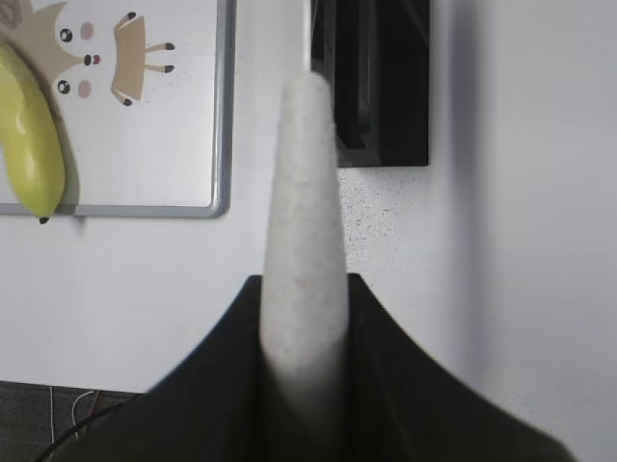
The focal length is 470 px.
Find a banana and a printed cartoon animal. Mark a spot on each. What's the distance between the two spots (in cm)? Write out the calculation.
Banana: pixel (29, 135), depth ≈ 31.6 cm
Printed cartoon animal: pixel (29, 29), depth ≈ 35.1 cm
Gap across the image ≈ 8.7 cm
Depth gap = 35.1 − 31.6 = 3.5 cm
Distance = √(gap across the image² + depth gap²) = √(8.7² + 3.5²) = 9.4 cm
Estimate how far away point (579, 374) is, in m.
0.282
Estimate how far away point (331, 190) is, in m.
0.102
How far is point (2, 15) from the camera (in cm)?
35.6
